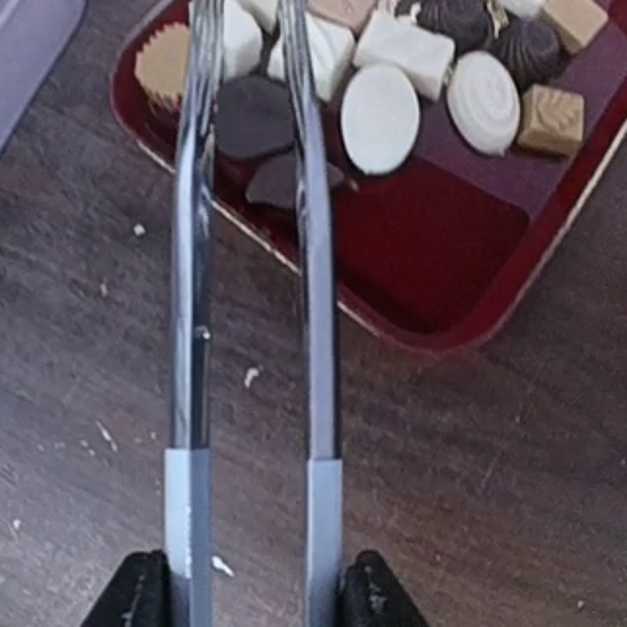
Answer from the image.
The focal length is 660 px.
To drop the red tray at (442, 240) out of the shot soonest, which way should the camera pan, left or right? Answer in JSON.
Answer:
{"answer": "left"}
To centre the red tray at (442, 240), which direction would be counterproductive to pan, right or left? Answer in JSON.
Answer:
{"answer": "left"}
